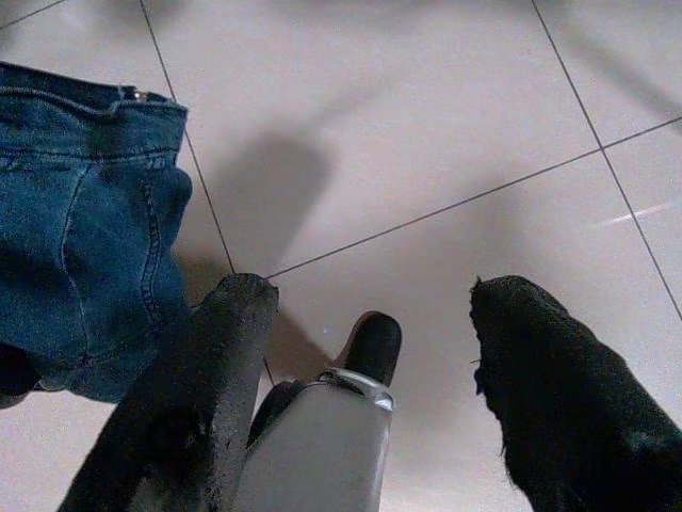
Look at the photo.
I'd like the distance from the camera to the spot at pixel x=236, y=225. Answer: 671 mm or so.
What is the distance between the camera and the spot at pixel x=242, y=156? Answer: About 681 mm from the camera.
From where this photo was taken, how far away is the spot at pixel x=363, y=252? Answer: The camera is 645 mm from the spot at pixel x=363, y=252.
